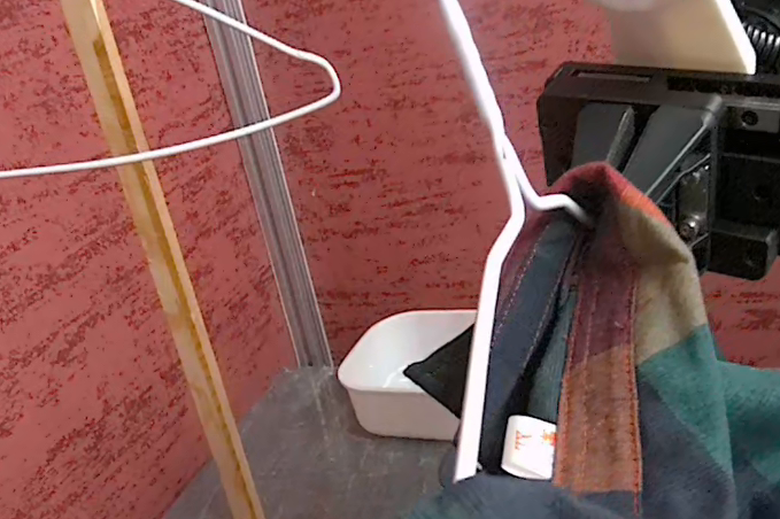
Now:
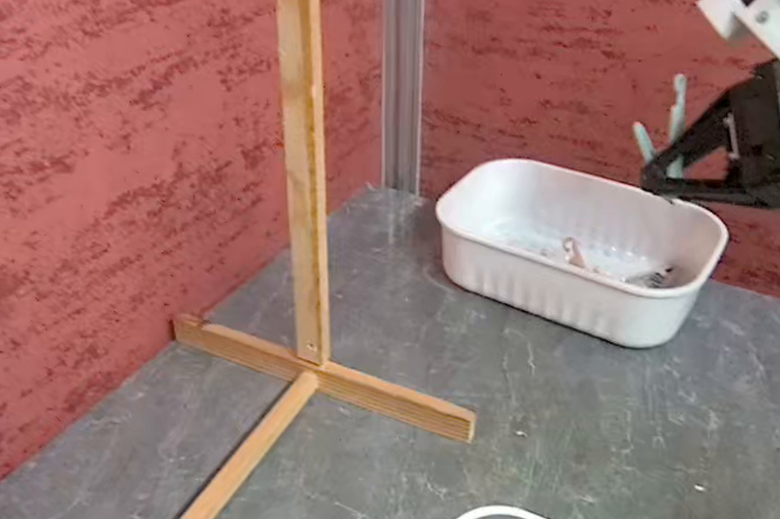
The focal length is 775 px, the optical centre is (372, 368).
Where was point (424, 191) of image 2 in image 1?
[334, 360]
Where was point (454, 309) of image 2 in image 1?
[374, 456]
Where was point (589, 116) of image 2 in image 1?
[452, 262]
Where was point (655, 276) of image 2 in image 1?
hidden
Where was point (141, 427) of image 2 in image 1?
out of view
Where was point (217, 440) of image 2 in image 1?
out of view
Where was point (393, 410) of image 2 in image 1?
out of view
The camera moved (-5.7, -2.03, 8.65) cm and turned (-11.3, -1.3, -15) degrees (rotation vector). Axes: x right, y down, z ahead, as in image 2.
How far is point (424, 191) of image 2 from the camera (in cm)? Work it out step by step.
Same point in image 1: (334, 360)
Lens distortion: small, but non-square pixels can throw off triangulation
Depth ~ 95.0 cm
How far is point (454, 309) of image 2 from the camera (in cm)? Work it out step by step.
Same point in image 1: (374, 456)
Lens distortion: small
Without the rotation = (374, 456) rotated by (11.3, 1.3, 15) degrees = (389, 304)
Shift in x = 389 - 454 = -65 px
Pixels from centre = 389 - 372 = 17 px
Depth = (focal length * move right - pixels from centre * move ahead) / shift = (775 * (-5.7) - 17 * 8.65) / (-65) = (-4417.5 - 147.05) / (-65) = -4564.55 / (-65) = 70.2 cm
